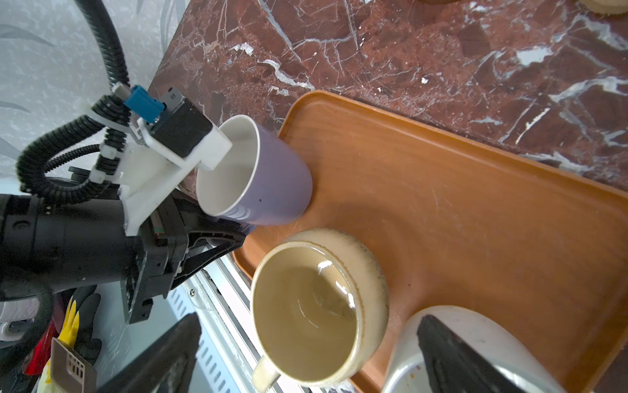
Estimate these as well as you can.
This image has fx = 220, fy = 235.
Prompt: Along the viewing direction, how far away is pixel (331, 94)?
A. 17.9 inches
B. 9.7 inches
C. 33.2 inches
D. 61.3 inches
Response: B

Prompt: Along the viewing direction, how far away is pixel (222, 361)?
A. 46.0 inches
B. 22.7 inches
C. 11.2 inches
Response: C

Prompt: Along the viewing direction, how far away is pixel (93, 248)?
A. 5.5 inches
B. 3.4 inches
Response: A

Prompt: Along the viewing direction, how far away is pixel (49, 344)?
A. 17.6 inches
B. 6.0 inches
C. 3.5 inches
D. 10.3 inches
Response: A

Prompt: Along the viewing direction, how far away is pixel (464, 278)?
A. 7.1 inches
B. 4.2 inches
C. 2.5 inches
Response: A

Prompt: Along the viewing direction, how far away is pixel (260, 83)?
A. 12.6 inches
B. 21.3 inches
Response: A

